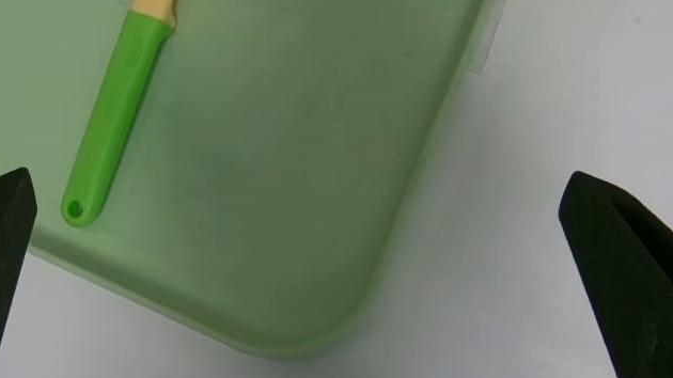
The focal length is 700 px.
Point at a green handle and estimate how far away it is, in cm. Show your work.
Pixel: (141, 37)
Endpoints: (69, 224), (151, 17)
Span in pixels = √((151 − 69)² + (224 − 17)²) = 223 px
Physical span ≈ 7.7 cm
Depth = focal length × physical span ÷ span in pixels = 700 × 7.7 ÷ 223 = 24.2 cm
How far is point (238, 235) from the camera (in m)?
0.238
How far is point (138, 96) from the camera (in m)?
0.241
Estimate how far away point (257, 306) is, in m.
0.235
